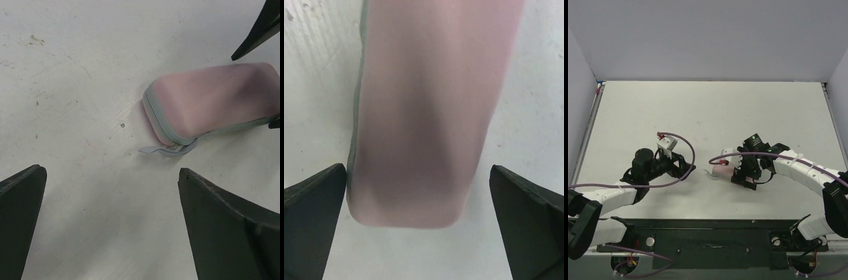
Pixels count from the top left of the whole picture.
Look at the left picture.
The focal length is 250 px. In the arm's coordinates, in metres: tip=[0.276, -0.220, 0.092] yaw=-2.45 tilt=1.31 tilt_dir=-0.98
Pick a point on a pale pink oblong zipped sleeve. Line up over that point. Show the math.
Pale pink oblong zipped sleeve: pixel (218, 102)
Spot straight below the gripper: (83, 198)
Offset right in the picture ≈ 0.115 m
Offset up in the picture ≈ 0.088 m
Picture right, in the arm's axes = (cos(yaw), sin(yaw)) = (cos(-2.45), sin(-2.45)) = (-0.770, -0.638)
Picture up, in the arm's axes = (-sin(yaw), cos(yaw)) = (0.638, -0.770)
Move = offset right × picture right + offset up × picture up = 0.115 × (-0.770, -0.638) + 0.088 × (0.638, -0.770) = (-0.032, -0.141) m
Target = tip + move = (0.276, -0.220) + (-0.032, -0.141) = (0.244, -0.361) m
Distance to move = √((-0.032)² + (-0.141)²) = 0.145 m
Lined up already (within 0.02 m)? 0.145 ≥ 0.02, so no
